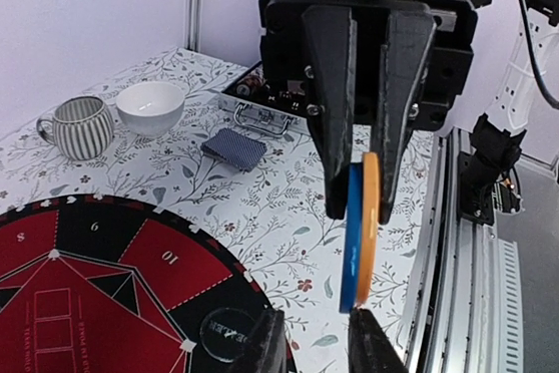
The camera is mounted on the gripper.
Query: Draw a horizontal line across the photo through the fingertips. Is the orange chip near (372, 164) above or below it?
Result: above
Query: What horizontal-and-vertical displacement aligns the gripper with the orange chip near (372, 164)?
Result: right: 1.6 centimeters; up: 4.1 centimeters
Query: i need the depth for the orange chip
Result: about 9.8 centimeters
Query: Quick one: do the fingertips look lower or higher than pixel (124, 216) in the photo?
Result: lower
